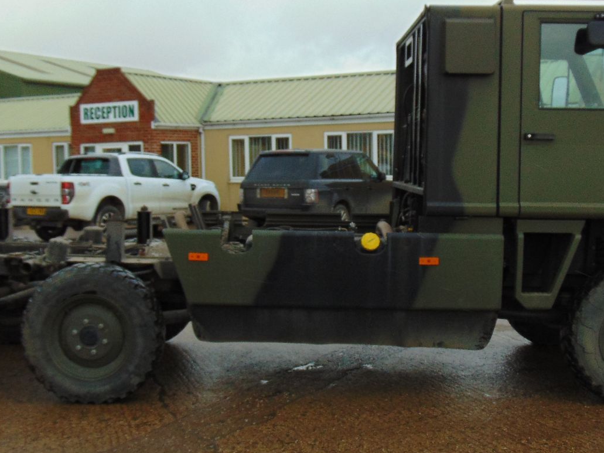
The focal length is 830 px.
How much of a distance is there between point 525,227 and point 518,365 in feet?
5.82

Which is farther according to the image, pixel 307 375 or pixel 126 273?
pixel 307 375

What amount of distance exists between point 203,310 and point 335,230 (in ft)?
3.79

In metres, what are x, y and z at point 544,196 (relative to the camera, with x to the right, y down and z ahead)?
(1.51, -0.19, 5.21)

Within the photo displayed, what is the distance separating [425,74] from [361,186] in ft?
21.8

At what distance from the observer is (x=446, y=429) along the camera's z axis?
5.07 metres

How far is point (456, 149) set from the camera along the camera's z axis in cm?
521

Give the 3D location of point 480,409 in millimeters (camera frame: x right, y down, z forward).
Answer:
(1172, 1202, 5489)

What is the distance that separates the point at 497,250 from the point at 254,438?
1.88 meters

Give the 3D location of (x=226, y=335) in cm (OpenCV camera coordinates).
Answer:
(-50, 72, 544)

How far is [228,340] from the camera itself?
17.9ft

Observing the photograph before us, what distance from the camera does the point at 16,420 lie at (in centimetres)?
516

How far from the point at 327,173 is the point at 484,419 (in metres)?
9.60

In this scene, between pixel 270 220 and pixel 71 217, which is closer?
pixel 270 220

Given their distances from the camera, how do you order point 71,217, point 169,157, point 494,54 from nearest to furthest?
point 494,54, point 71,217, point 169,157

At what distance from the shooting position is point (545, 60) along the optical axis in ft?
17.0

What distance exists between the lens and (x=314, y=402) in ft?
18.3

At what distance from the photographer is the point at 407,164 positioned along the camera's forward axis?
20.7ft

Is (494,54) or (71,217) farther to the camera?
(71,217)

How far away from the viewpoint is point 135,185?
1749 centimetres

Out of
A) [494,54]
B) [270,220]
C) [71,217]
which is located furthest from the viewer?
[71,217]

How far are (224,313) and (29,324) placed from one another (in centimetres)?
126

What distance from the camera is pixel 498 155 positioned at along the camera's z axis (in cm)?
520
